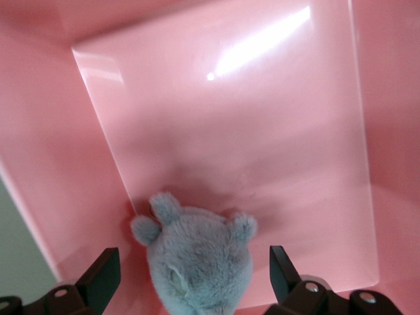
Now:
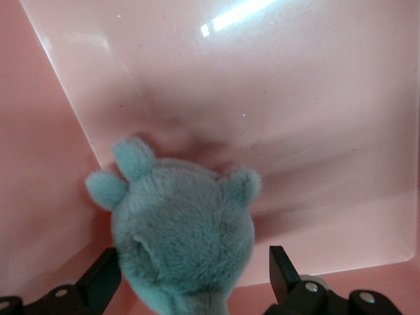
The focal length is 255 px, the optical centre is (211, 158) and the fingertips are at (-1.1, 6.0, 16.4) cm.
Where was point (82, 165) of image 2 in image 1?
[123, 210]
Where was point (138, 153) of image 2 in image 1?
[170, 204]
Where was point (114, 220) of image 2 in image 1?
[150, 253]
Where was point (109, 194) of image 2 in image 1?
[147, 234]
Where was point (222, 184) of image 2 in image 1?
[229, 227]
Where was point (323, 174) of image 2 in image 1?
[304, 217]
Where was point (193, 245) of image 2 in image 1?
[210, 272]
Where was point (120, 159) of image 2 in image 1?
[157, 209]
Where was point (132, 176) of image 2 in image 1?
[165, 221]
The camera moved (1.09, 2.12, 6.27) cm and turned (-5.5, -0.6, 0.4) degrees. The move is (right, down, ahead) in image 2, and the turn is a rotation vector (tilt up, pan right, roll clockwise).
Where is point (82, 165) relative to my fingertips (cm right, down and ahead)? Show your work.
In image 1: (123, 210)
Lens distortion: small
Without the rotation = (123, 210) rotated by (5.5, 0.6, -0.4) degrees = (128, 185)
Disparity in x = 128 − 82 = 46 px
Pixels from centre = 128 − 211 = -83 px
Depth = (focal length × move right − pixels from centre × move ahead) / disparity = (255 × 1.09 − (-83) × 6.27) / 46 = (277.95 − (-520.41)) / 46 = 798.36 / 46 = 17.4 cm
Right of the camera ≈ -9.0 cm
Down from the camera ≈ 0.5 cm
Offset = (right, down, depth) − fingertips = (-9.0, 0.5, 17.4) − (-1.1, 6.0, 16.4) = (-7.9, -5.5, 1.0) cm
If I closed now, would that point be between the fingertips? no
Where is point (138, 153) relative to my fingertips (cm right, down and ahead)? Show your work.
In image 1: (170, 204)
Lens distortion: small
Without the rotation = (170, 204) rotated by (5.5, 0.6, -0.4) degrees = (173, 179)
Disparity in x = 173 − 138 = 35 px
Pixels from centre = 173 − 211 = -38 px
Depth = (focal length × move right − pixels from centre × move ahead) / disparity = (255 × 1.09 − (-38) × 6.27) / 35 = (277.95 − (-238.26)) / 35 = 516.21 / 35 = 14.7 cm
Right of the camera = (x − centre x) × depth / focal length = (138 − 211) × 14.7 / 255 = -4.2 cm
Down from the camera = (y − centre y) × depth / focal length = (153 − 158) × 14.7 / 255 = -0.3 cm
Offset = (right, down, depth) − fingertips = (-4.2, -0.3, 14.7) − (-1.1, 6.0, 16.4) = (-3.1, -6.3, -1.7) cm
If I closed now, would that point be between the fingertips? no
